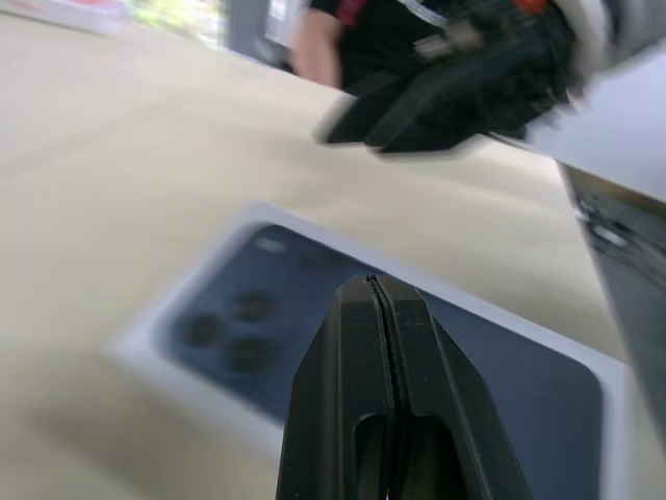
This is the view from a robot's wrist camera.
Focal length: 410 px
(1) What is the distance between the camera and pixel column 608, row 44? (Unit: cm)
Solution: 17.1 centimeters
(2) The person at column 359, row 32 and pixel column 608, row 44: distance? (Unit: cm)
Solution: 83.5 centimeters
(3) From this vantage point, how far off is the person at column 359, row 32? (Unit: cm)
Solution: 90.2 centimeters
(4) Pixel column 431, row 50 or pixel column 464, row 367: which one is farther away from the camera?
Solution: Pixel column 431, row 50
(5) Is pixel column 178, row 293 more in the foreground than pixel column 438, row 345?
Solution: No
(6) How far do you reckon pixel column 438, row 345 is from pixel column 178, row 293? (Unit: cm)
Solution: 13.1 centimeters
